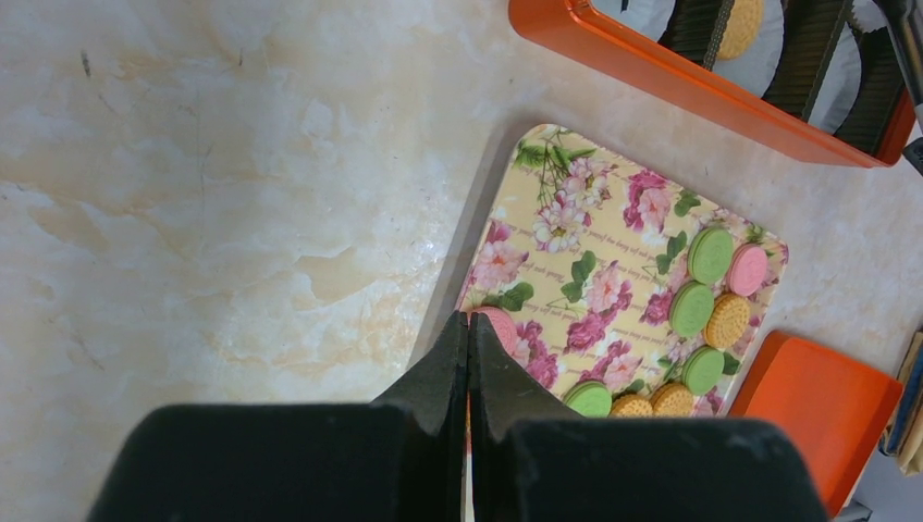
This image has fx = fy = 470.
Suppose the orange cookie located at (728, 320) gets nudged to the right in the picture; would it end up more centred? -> no
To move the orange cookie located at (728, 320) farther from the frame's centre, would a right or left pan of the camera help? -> left
